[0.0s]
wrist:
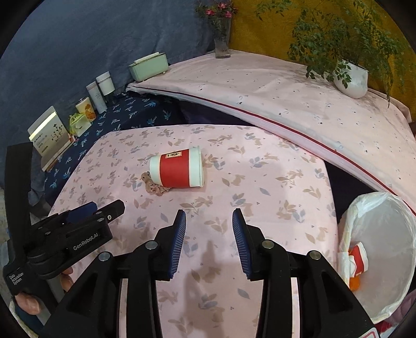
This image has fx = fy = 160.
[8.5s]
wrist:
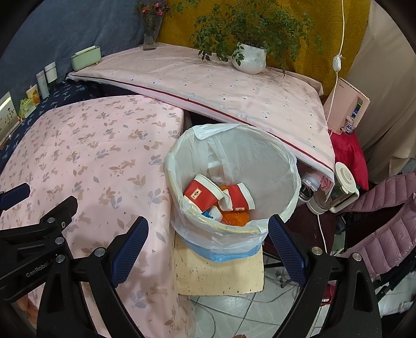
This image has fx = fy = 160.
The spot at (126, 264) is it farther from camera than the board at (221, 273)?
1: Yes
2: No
2
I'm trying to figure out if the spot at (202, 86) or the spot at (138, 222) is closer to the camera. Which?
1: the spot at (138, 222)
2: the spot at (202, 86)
1
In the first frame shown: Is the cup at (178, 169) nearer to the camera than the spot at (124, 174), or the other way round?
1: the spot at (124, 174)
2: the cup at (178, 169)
2
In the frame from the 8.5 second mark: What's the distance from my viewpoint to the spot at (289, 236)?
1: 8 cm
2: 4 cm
1
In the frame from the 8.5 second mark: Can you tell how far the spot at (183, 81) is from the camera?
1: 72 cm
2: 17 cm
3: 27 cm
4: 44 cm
4
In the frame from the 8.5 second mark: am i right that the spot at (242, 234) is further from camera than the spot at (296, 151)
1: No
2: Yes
1
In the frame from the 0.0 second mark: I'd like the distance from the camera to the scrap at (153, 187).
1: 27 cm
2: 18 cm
1
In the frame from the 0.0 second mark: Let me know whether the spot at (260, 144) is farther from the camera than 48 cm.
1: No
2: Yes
1
